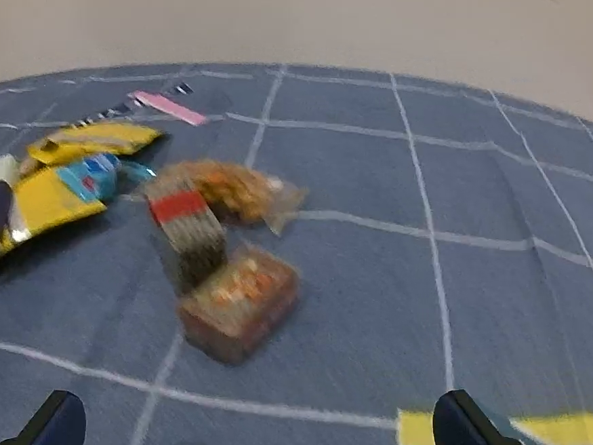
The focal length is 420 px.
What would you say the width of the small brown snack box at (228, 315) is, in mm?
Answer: Roughly 36 millimetres.
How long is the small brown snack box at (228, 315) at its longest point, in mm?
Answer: 55 millimetres.
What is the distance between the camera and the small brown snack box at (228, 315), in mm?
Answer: It's about 173 millimetres away.
